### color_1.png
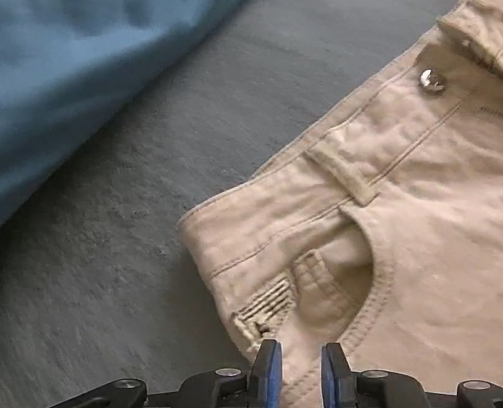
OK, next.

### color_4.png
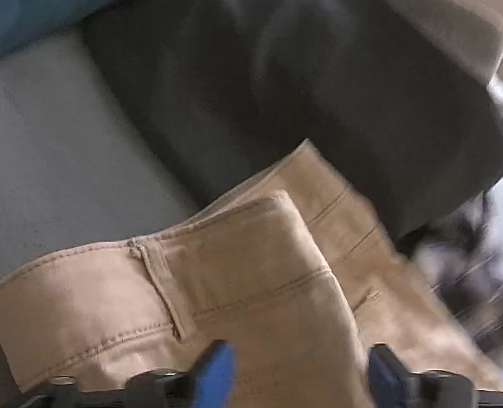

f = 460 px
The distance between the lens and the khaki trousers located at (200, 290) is 0.177 m.
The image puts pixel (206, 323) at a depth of 0.175 m.
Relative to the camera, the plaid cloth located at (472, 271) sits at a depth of 0.317 m.
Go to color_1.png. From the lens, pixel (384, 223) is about 0.234 m away.
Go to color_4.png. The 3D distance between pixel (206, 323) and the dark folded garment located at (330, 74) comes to 0.187 m.
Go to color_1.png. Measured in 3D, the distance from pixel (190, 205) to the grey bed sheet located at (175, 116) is 0.075 m.
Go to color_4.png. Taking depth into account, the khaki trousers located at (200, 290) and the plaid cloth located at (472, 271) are 0.231 m apart.
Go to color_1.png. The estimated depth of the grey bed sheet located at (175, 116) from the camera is 0.329 m.
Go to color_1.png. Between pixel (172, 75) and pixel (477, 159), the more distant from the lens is pixel (172, 75).
